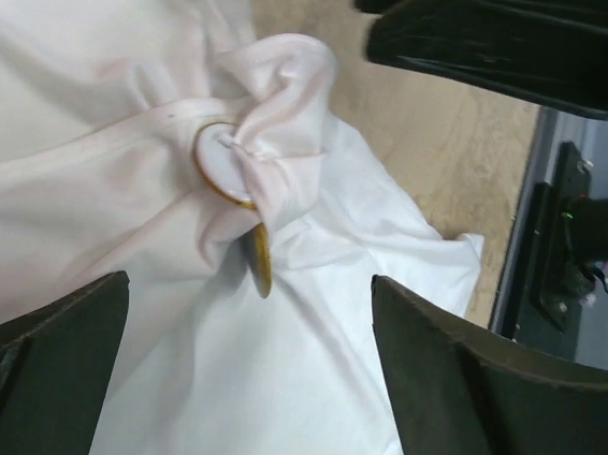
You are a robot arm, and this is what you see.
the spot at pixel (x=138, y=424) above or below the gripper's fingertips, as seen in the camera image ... below
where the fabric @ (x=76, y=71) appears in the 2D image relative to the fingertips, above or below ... above
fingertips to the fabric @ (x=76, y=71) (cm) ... 10.2
